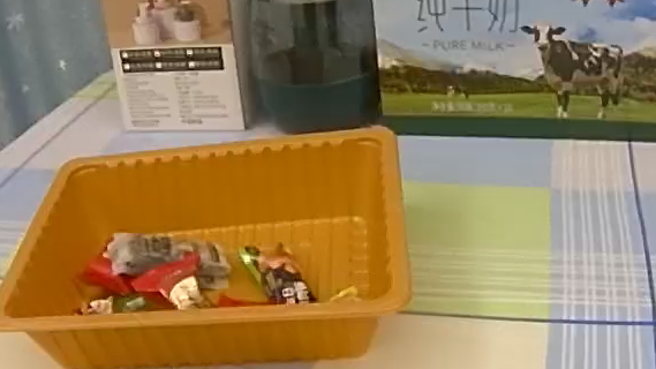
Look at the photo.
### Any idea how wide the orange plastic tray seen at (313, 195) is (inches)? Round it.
11 inches.

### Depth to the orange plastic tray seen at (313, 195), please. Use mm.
686 millimetres.

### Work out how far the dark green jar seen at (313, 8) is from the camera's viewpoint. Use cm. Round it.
78 centimetres.

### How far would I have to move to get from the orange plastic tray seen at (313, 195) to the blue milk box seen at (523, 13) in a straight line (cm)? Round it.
25 centimetres.

